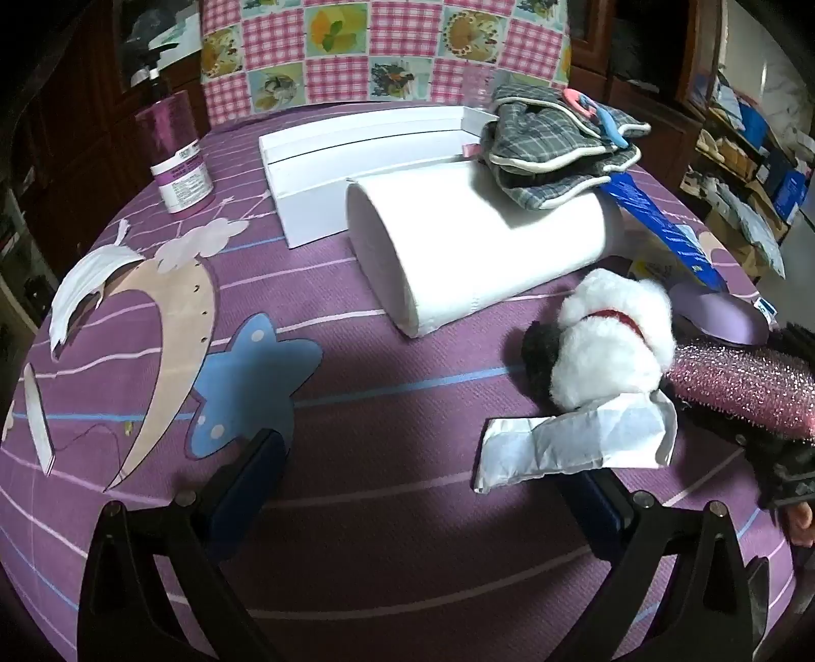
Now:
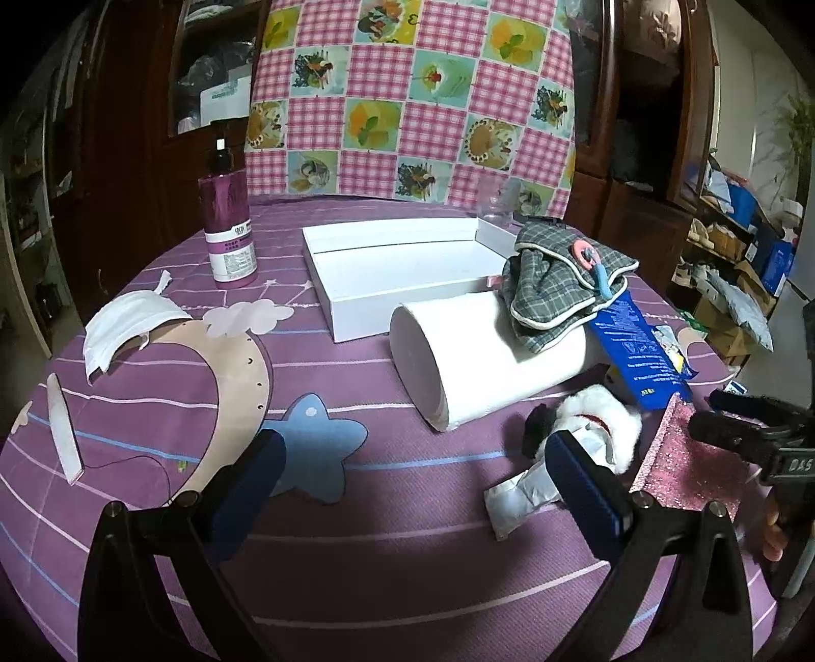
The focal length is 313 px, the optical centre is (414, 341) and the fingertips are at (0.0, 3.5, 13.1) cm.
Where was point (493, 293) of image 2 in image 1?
[472, 162]
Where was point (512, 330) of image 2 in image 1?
[497, 187]
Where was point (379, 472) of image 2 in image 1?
[335, 407]
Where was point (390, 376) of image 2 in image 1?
[354, 278]
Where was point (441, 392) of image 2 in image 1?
[404, 285]
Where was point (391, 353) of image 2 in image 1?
[354, 249]
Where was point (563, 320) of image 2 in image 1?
[565, 164]
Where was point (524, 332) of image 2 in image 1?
[514, 183]
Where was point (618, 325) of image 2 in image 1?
[637, 203]
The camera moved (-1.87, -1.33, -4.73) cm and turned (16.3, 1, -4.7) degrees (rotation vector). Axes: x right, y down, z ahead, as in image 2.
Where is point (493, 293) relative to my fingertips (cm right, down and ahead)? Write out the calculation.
Match in image 1: (472, 162)
Lens distortion: too large to triangulate
Depth by eye ≈ 20.1 cm
Right of the camera ≈ 5.3 cm
Down from the camera ≈ -3.2 cm
Offset = (right, down, depth) - fingertips = (5.3, -3.2, 20.1) - (0.0, 3.5, 13.1) = (5.3, -6.7, 7.0) cm
If I closed now, would that point be between the fingertips? no
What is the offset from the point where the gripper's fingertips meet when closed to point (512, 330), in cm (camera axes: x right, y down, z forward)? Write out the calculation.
Match in image 1: (497, 187)
Lens distortion: too large to triangulate
Depth by eye ≈ 17.9 cm
Right of the camera ≈ 5.8 cm
Down from the camera ≈ -0.6 cm
Offset = (right, down, depth) - fingertips = (5.8, -0.6, 17.9) - (0.0, 3.5, 13.1) = (5.8, -4.1, 4.8) cm
If I closed now, would that point be between the fingertips? no
